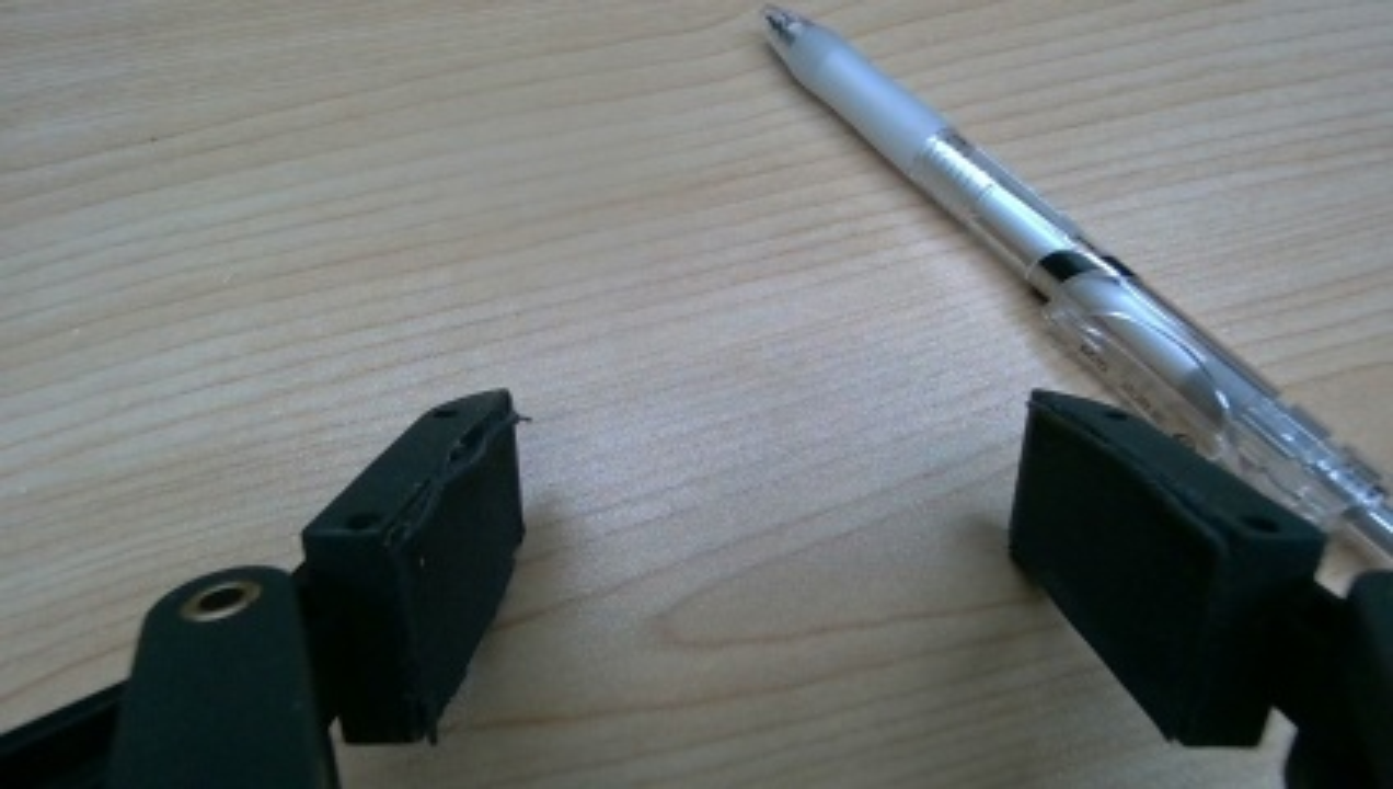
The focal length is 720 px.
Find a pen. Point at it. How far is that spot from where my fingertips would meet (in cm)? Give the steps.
Where the fingertips would meet: at (757, 442), depth ≈ 11.4 cm
Pen: at (1128, 336), depth ≈ 11.4 cm
Ahead = object depth - fingertip depth = 11.4 - 11.4 = 0.0 cm
Right of the fingertips ≈ 6.0 cm
Down from the fingertips ≈ -1.7 cm
Straight-line distance = √(ahead² + right² + down²) = √(0.0² + 6.0² + (-1.7)²) = 6.2 cm
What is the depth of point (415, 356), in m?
0.12
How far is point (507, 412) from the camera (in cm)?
8.9
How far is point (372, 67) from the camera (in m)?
0.16
